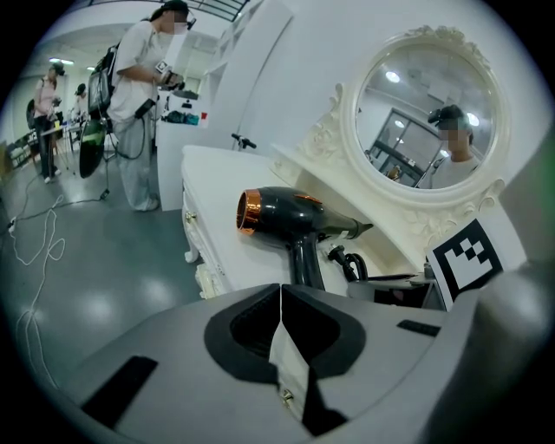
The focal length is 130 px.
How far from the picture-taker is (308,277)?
0.141 m

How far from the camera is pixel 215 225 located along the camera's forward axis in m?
0.197

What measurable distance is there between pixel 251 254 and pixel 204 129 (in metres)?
1.040

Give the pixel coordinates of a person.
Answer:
(140, 88)

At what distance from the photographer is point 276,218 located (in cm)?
14.4

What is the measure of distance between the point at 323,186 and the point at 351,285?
0.315 m

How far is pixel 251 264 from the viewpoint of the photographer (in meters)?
0.171

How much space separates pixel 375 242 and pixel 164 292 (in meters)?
1.088

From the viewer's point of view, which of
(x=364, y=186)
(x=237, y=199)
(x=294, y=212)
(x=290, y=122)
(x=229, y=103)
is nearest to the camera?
(x=294, y=212)

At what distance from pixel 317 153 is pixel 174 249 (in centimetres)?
109.0

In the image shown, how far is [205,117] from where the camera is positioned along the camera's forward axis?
723 millimetres

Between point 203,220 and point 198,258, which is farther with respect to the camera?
point 198,258

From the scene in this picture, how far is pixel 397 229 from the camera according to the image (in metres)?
0.302

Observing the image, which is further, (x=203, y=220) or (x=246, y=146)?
(x=246, y=146)

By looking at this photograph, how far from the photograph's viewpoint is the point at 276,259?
0.193 metres

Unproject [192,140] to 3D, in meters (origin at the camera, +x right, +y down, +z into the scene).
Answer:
(-0.631, -0.586, 0.762)

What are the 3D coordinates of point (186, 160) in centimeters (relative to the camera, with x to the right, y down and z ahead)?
(-25.9, -16.7, 30.2)

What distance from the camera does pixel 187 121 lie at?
675 mm
